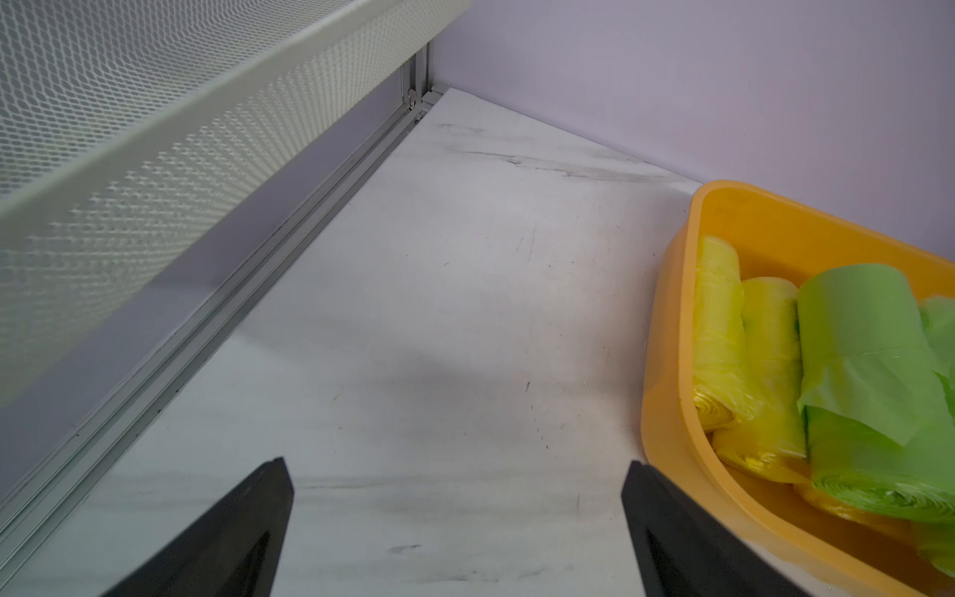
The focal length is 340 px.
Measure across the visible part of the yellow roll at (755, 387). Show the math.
Physical span ≈ 13.0 cm
Opposite edges: (748, 279), (762, 477)
Span in pixels = √((762 − 748)² + (477 − 279)²) = 198 px
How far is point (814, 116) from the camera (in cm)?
34.2
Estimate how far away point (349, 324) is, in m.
0.25
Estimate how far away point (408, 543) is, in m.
0.18
